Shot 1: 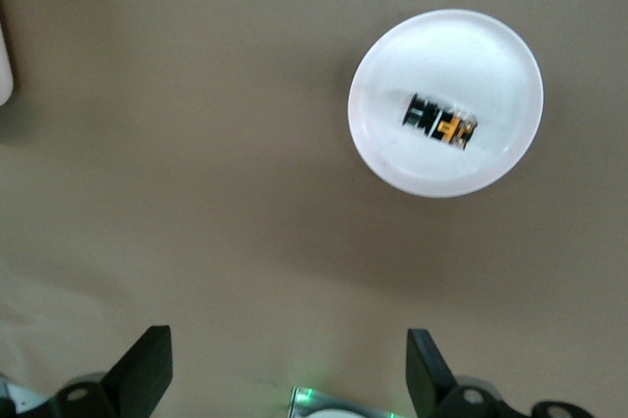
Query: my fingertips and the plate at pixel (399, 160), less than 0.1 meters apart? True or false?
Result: false
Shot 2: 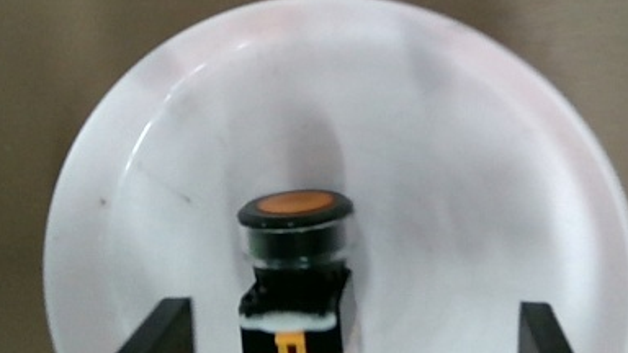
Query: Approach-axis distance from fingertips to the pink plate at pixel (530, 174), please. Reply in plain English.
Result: Measured along the approach axis, the fingertips are short of the pink plate at pixel (530, 174) by 0.034 meters.
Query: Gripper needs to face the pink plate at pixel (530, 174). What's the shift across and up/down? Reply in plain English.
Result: Lining up the fingers on the pink plate at pixel (530, 174) means moving them 0.050 meters to the right and 0.031 meters up.
